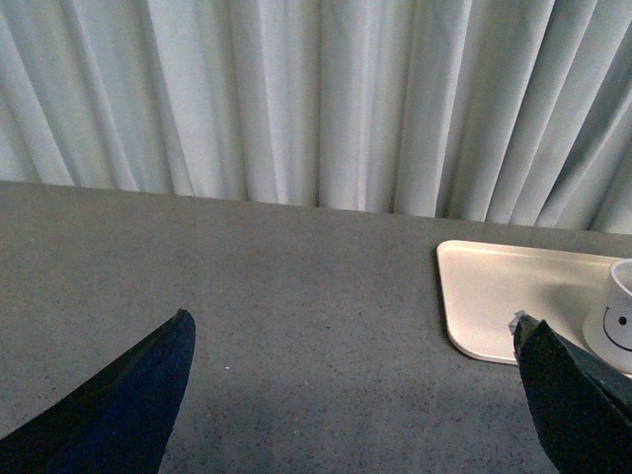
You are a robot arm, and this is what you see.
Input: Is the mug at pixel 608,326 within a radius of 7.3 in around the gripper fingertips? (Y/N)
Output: N
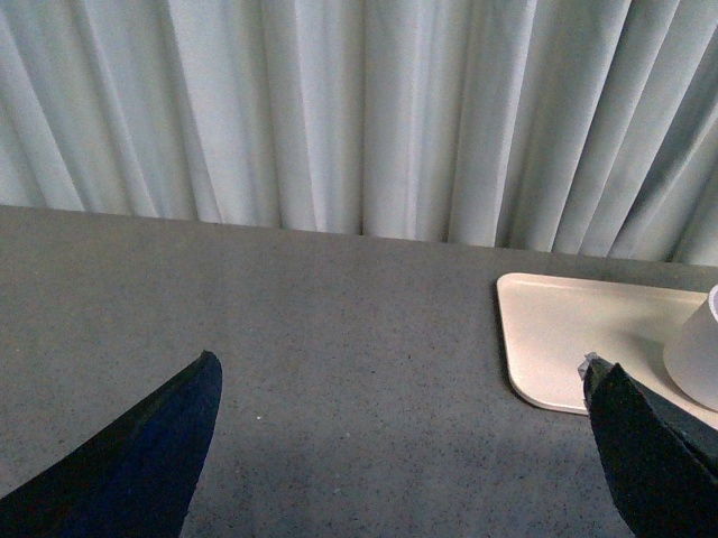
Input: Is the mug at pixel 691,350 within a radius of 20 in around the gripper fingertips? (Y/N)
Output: Y
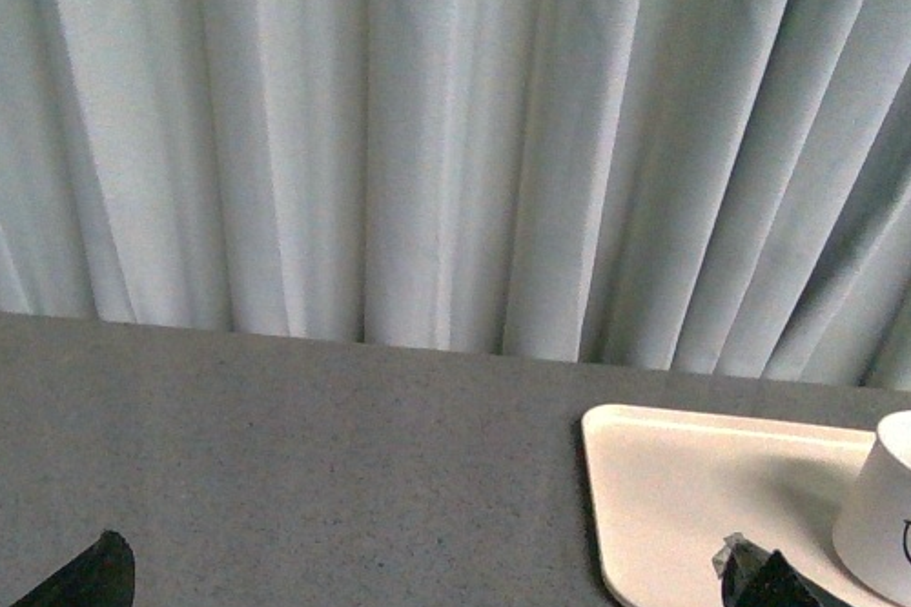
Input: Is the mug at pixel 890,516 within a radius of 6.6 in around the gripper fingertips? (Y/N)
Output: N
